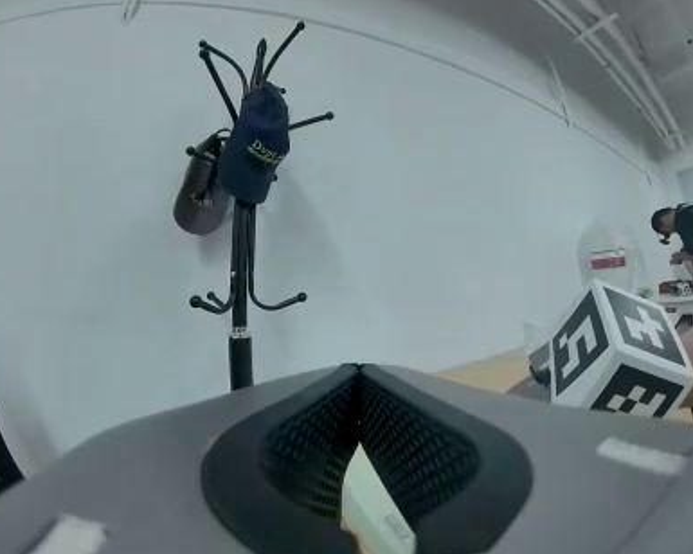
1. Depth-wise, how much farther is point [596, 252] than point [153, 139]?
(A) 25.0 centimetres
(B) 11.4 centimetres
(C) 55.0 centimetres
C
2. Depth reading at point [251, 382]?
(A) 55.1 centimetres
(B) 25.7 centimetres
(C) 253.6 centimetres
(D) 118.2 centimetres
A
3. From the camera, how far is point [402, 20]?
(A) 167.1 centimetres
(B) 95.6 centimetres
B
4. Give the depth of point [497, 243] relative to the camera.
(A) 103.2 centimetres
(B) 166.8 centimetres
A
